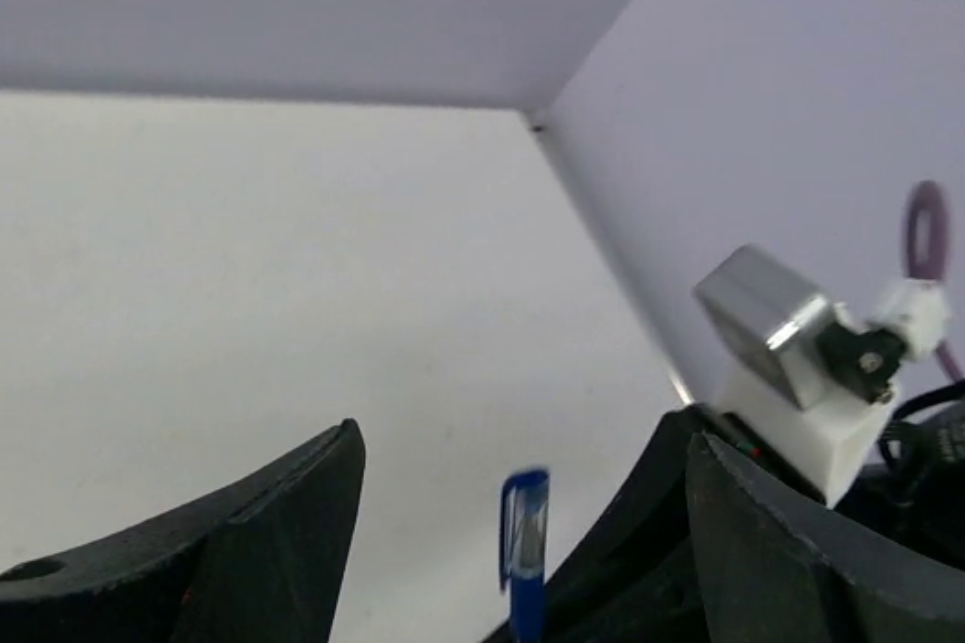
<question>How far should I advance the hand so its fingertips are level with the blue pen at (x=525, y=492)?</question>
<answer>12 mm.</answer>
